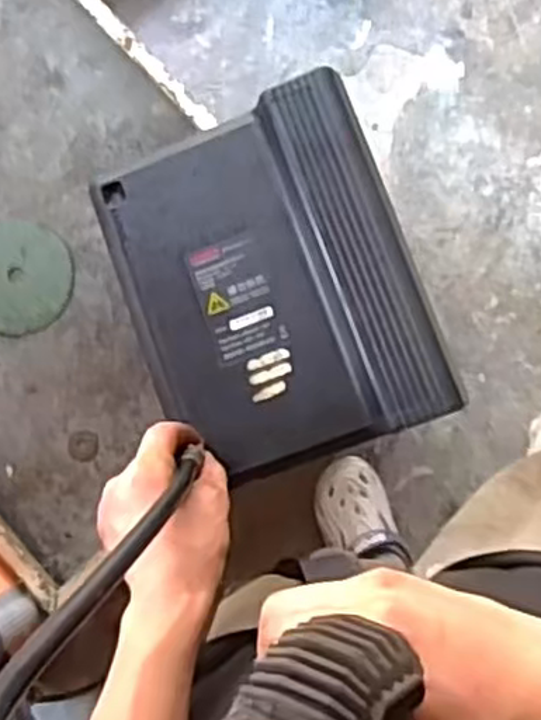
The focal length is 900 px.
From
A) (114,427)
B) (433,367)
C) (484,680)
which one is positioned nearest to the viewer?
(484,680)

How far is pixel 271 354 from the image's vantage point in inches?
24.94

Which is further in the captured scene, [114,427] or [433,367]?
[114,427]

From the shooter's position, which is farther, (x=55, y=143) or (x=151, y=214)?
(x=55, y=143)

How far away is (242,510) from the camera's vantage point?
121.0cm

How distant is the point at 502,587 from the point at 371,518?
2.262 feet

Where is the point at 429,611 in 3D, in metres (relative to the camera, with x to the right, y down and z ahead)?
(0.061, 0.096, 0.354)

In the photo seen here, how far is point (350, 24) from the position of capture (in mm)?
1306

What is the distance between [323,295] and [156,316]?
12.0 cm

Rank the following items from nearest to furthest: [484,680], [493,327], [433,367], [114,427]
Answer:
[484,680], [433,367], [114,427], [493,327]

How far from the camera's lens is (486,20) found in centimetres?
129.8

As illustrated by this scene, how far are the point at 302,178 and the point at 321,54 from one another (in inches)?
30.58

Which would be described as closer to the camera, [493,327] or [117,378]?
[117,378]

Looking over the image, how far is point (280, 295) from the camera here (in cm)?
63.3

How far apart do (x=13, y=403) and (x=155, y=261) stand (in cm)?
17.5

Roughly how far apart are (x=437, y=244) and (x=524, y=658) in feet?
3.284

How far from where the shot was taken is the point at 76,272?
707 mm

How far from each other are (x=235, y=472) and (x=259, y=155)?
22.2 cm

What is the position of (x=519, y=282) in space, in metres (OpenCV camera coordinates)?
(0.358, -0.113, 1.302)

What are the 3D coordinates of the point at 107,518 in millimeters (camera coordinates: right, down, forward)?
(-99, 96, 549)

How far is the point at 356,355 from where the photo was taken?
0.612 meters

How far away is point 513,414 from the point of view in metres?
1.311

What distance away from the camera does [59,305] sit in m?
0.707
